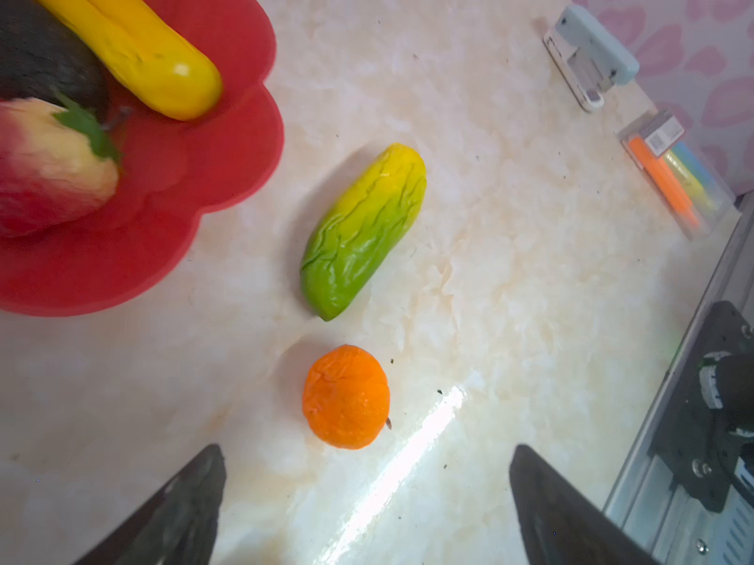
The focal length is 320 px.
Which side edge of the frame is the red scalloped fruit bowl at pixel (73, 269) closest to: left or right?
left
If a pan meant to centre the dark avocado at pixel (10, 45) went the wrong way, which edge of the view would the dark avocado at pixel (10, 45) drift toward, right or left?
left
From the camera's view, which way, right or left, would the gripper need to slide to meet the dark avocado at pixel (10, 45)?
left
